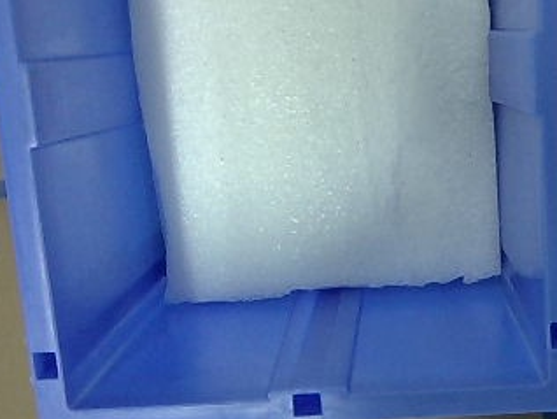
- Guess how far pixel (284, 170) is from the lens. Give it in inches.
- From where the picture was taken, pixel (284, 170) is about 15.8 in away.
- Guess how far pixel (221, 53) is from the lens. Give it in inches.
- From where the picture was taken, pixel (221, 53) is about 15.5 in away.
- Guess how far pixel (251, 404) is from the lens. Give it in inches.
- From where the picture was taken, pixel (251, 404) is about 12.5 in away.
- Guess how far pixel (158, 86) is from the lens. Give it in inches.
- From where the picture was taken, pixel (158, 86) is about 15.7 in away.
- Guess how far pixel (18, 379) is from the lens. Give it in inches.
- From where the picture was taken, pixel (18, 379) is about 19.0 in away.
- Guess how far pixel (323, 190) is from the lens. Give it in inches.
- From where the picture was taken, pixel (323, 190) is about 15.8 in away.
